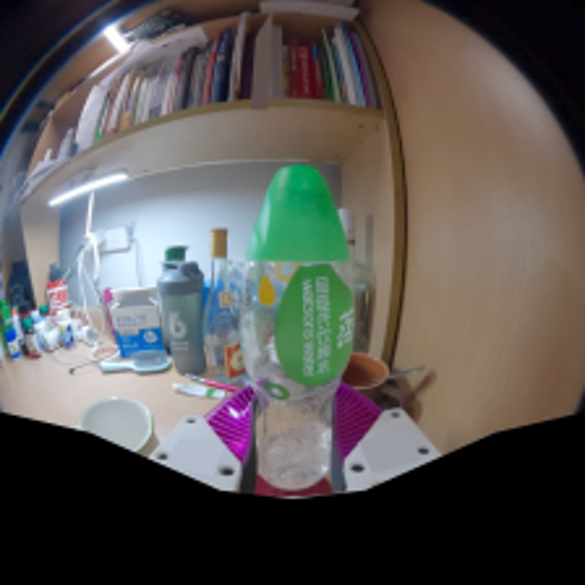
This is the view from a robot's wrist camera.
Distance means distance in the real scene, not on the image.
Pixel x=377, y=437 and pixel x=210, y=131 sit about 439 mm from each other.
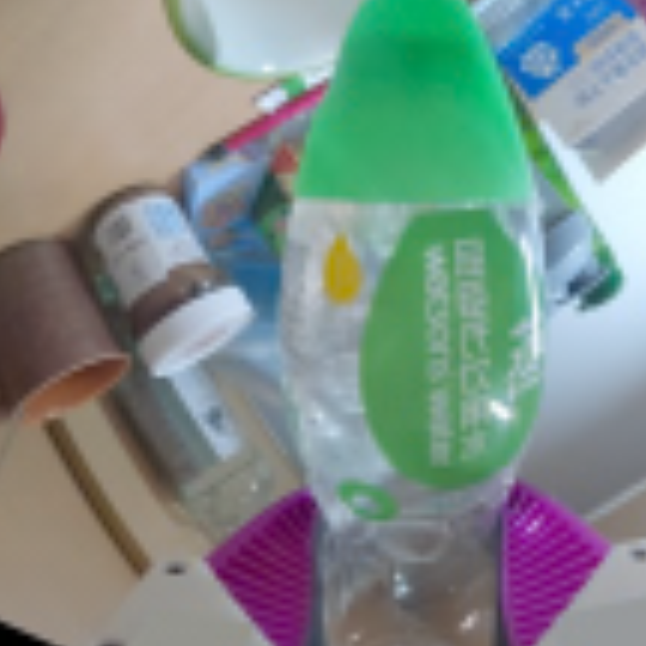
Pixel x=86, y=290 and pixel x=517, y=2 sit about 364 mm from each other.
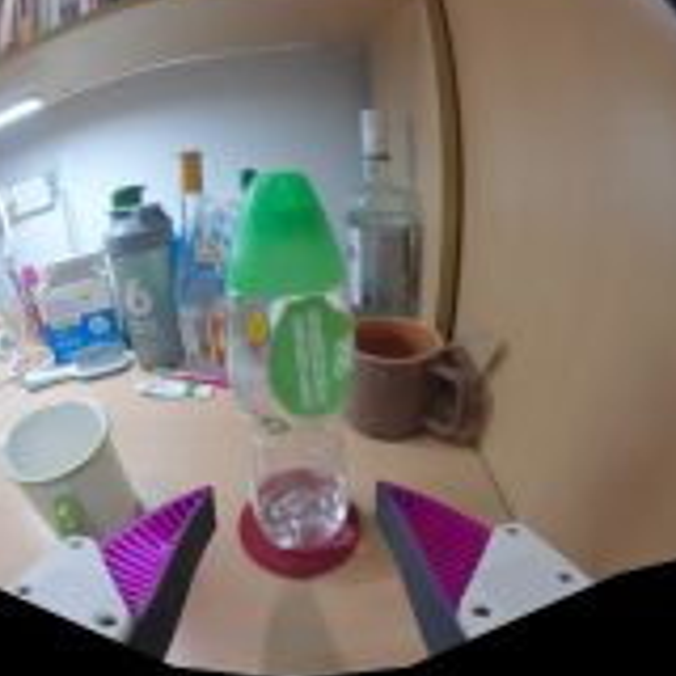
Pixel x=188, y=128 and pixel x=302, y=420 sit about 635 mm from each other.
